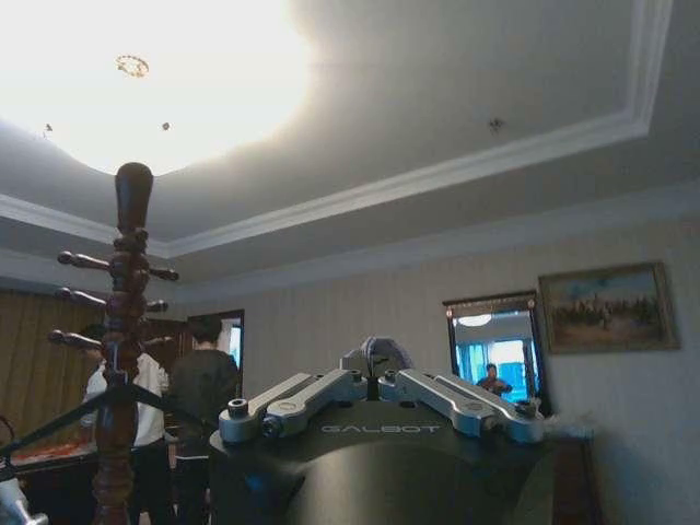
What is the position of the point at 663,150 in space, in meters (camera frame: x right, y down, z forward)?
(1.892, -0.686, 2.519)

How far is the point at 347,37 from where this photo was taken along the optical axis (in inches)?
70.15

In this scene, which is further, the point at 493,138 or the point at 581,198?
the point at 581,198

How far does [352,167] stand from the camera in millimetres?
2874

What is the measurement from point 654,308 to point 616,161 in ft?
3.612

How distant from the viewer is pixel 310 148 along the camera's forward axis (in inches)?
103.28

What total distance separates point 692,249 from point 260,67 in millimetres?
3040

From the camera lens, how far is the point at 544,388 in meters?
3.160

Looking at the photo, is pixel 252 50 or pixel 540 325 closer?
pixel 252 50

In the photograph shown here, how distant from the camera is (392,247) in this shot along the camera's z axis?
13.491 ft

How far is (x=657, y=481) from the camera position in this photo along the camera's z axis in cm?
274.6

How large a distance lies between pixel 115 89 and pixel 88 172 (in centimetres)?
108.3

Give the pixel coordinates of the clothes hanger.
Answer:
[124,329]

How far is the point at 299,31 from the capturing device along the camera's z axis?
174.3cm

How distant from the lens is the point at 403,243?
4057 millimetres

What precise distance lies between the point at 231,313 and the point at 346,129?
3.189 m

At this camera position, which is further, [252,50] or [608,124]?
[608,124]

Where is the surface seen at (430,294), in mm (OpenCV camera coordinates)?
(760, 258, 3813)
